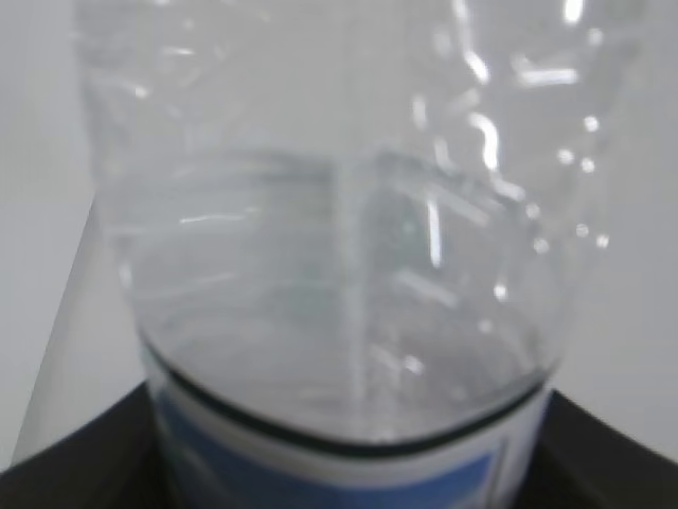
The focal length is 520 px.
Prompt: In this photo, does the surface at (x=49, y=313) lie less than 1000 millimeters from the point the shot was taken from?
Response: yep

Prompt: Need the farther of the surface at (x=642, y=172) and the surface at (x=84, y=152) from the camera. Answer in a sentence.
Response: Comparing how far the surface at (x=642, y=172) and the surface at (x=84, y=152) are from the camera, the farther is the surface at (x=84, y=152).

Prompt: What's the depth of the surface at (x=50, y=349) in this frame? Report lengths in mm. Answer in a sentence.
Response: The camera depth at the surface at (x=50, y=349) is 433 millimeters.

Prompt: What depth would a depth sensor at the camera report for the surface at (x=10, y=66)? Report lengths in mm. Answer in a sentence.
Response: The surface at (x=10, y=66) sits 381 millimeters from the camera.

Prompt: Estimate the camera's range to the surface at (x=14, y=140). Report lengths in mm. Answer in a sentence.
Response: The camera depth at the surface at (x=14, y=140) is 387 millimeters.

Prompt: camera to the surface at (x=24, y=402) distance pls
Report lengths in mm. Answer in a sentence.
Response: By my estimate, the surface at (x=24, y=402) is 409 millimeters from the camera.

